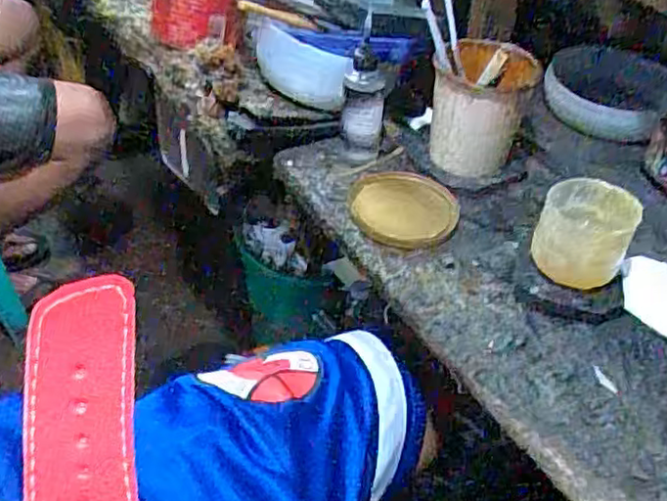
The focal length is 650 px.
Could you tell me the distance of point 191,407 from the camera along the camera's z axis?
48.5cm

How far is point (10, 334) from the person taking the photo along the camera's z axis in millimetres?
1157

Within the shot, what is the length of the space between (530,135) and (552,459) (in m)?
0.352

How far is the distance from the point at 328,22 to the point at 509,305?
34.6 cm

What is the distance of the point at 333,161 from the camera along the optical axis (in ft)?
2.109

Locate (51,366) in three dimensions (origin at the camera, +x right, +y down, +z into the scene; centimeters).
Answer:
(-8.0, 3.3, 18.5)

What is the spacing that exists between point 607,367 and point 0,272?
98.0cm

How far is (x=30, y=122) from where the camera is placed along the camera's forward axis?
908mm

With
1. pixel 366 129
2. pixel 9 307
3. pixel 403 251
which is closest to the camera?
pixel 403 251

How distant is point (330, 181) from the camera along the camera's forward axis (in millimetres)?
615

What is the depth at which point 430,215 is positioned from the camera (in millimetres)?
572

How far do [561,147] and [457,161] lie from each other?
12.1 cm

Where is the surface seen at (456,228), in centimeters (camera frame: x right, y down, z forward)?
(10.7, -1.9, 56.8)

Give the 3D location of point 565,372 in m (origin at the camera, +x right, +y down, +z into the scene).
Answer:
(0.163, 0.086, 0.457)

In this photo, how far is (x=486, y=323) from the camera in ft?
1.594

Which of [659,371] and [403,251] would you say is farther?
[403,251]

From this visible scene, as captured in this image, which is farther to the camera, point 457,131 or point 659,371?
point 457,131

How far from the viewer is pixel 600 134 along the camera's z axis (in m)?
0.648

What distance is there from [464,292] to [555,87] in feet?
0.899

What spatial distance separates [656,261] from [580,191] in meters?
0.101

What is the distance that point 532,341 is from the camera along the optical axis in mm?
475

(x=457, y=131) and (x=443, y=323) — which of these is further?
(x=457, y=131)

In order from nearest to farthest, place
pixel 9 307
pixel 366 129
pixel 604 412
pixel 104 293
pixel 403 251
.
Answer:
pixel 104 293 < pixel 604 412 < pixel 403 251 < pixel 366 129 < pixel 9 307
